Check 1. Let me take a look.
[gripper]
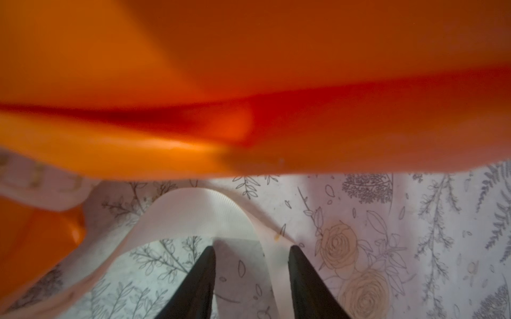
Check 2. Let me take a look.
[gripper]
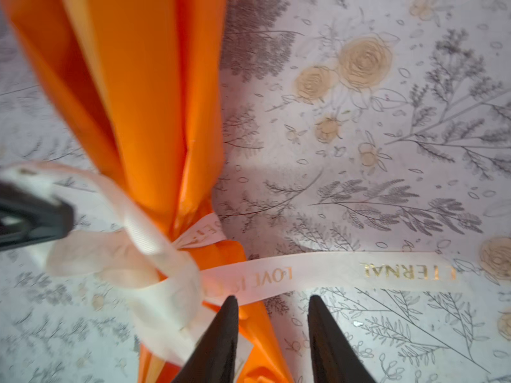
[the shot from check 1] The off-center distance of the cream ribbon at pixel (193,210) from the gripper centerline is 3.0 cm to the left.
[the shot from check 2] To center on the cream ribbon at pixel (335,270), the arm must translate right.
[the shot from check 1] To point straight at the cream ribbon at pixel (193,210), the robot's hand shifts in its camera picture up.
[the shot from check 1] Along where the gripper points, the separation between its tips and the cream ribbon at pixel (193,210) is 1.1 cm.
